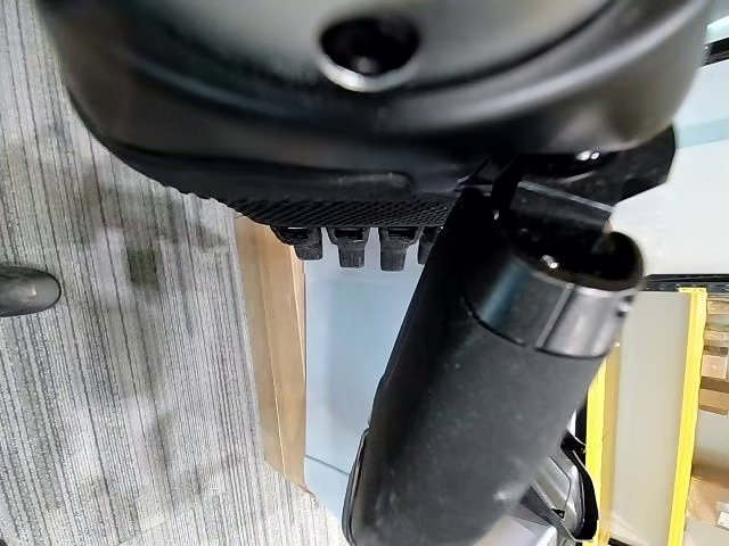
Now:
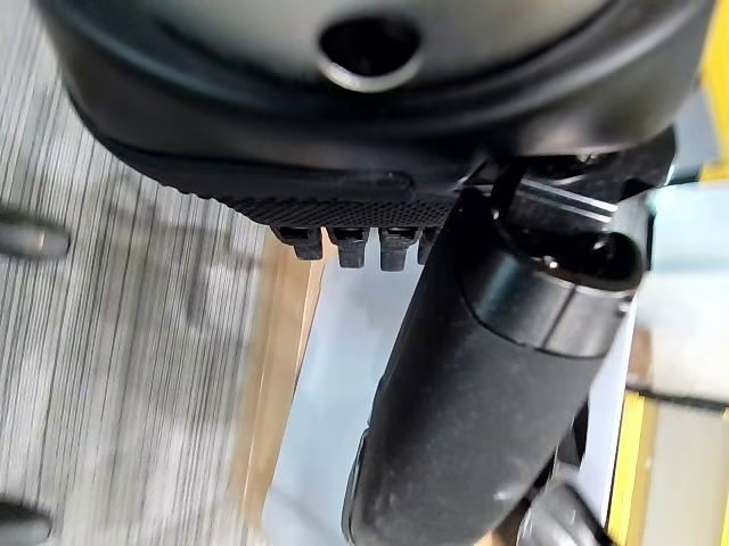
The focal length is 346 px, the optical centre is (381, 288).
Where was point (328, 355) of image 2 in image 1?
[330, 342]
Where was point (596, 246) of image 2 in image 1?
on the gripper
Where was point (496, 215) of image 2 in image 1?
on the gripper
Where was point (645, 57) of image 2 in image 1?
on the gripper
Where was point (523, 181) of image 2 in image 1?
on the gripper
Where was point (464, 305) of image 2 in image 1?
on the gripper
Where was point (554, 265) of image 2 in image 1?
on the gripper
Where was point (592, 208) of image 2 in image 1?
on the gripper
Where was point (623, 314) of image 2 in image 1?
on the gripper
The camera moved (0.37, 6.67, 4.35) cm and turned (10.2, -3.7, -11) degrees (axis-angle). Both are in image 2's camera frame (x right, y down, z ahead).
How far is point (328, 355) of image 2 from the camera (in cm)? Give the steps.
Match in image 1: (330, 342)
Lens distortion: small
Corrected for the turn = (330, 342) rotated by (-10.2, 3.7, 11) degrees = (335, 397)
Disparity in y = 397 - 355 = 42 px
Pixels from centre = 397 - 288 = 109 px
Depth = (focal length * move down - pixels from centre * move ahead) / disparity = (346 * 6.67 - 109 * 4.35) / 42 = (2307.82 - 474.15) / 42 = 1833.67 / 42 = 43.7 cm
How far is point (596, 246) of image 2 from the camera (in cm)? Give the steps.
Match in image 1: it moves with the camera, so can't triangulate
Depth by eye ≈ 6.3 cm
